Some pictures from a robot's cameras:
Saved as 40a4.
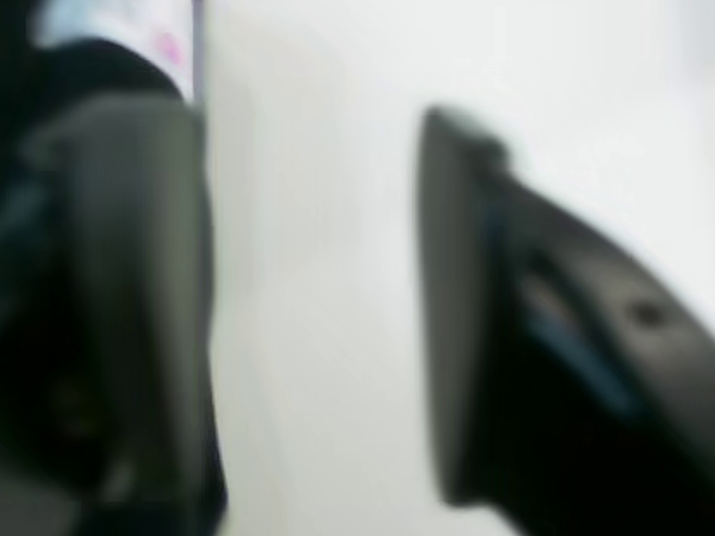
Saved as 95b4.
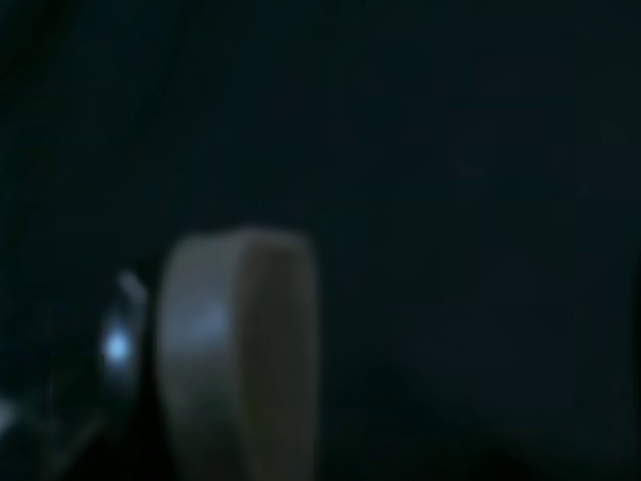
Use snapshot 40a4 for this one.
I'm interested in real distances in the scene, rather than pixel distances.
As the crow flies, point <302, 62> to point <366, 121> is 2.4 centimetres.
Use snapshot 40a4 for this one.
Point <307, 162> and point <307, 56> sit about 3.2 centimetres from each other.
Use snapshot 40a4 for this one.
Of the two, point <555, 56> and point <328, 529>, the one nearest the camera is point <328, 529>.
